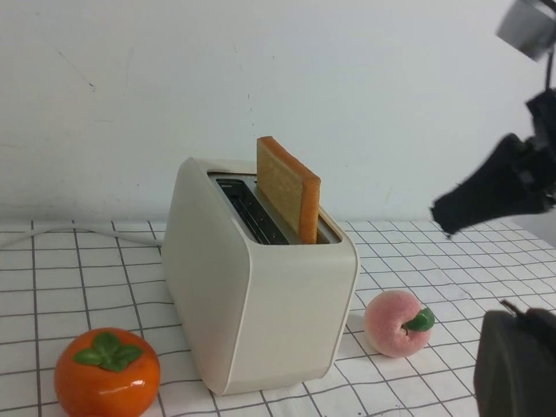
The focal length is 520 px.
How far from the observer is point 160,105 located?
0.710 meters

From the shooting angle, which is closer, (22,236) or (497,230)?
(22,236)

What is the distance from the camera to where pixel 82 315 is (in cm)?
55.7

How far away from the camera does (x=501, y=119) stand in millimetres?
934

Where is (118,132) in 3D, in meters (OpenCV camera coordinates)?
(-0.210, -0.100, 0.710)

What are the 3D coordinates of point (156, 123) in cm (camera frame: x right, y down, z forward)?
(-16.3, -11.4, 72.0)

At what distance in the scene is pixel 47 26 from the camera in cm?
62.3

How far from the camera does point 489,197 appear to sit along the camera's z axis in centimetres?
34.1

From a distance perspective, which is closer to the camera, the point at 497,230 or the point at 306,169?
the point at 306,169

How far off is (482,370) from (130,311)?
1.695 feet

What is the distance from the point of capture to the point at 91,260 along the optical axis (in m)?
0.648

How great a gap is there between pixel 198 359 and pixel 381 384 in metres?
0.200

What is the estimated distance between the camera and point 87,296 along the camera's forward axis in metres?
0.585

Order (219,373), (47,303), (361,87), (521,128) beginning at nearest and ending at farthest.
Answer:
1. (219,373)
2. (47,303)
3. (361,87)
4. (521,128)

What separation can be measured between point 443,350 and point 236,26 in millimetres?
490

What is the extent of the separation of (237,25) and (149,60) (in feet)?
0.400

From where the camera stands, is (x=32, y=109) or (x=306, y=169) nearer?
(x=306, y=169)

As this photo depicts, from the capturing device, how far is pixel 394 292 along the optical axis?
596 millimetres

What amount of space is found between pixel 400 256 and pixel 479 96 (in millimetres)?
318

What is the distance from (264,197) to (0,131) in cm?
35.2

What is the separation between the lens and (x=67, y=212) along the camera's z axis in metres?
0.739

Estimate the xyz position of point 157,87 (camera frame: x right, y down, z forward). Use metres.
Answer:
(-0.156, -0.158, 0.698)

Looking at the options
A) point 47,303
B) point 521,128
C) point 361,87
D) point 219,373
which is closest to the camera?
point 219,373
